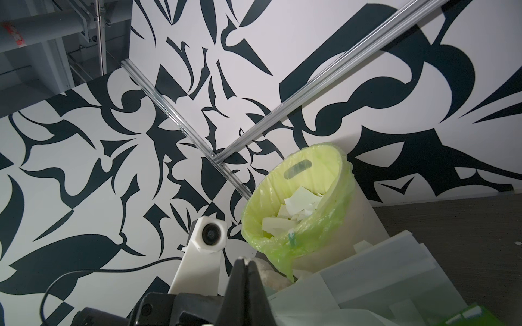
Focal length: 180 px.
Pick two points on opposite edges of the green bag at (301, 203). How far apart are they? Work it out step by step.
Physical size ≈ 23.0 cm
Edge pixels: (259, 251), (345, 154)
Apparent size = sqrt((345 - 259)^2 + (251 - 154)^2) = 130 px
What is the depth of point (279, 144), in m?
0.65
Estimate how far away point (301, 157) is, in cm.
49.1
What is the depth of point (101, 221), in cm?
59.2
